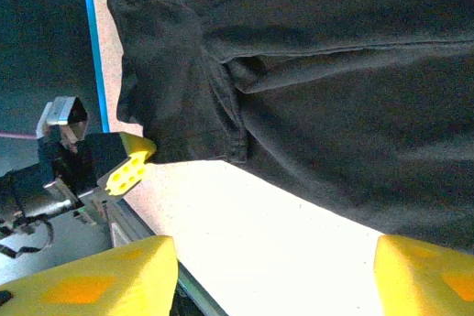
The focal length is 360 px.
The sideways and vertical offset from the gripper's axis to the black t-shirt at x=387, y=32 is 58 mm to the right and 32 mm up.
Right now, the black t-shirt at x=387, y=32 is 131 mm from the gripper tips.
